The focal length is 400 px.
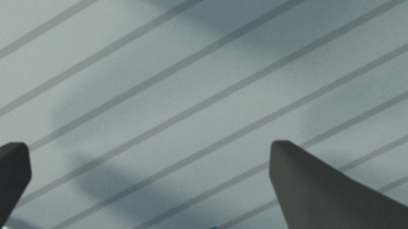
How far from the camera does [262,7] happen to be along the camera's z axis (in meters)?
0.13

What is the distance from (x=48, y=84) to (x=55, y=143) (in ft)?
0.07

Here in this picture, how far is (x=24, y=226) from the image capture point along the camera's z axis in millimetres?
153

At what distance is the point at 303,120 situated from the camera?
14.6 centimetres

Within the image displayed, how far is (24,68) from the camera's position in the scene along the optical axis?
131 millimetres

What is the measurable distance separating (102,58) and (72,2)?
2.0cm

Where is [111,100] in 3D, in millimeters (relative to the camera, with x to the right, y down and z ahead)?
(-32, -5, 137)

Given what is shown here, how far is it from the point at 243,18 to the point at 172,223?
0.08 meters

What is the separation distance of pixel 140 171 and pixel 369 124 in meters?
0.09

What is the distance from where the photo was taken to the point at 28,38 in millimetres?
128

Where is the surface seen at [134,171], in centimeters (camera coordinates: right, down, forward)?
(-2.6, 2.1, 14.8)

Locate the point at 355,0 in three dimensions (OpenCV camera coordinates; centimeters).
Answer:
(4.9, -3.6, 13.2)

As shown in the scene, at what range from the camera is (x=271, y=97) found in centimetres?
14.1

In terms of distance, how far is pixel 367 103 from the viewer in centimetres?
14.5

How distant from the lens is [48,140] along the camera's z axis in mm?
141

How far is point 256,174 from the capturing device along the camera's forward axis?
0.499 ft
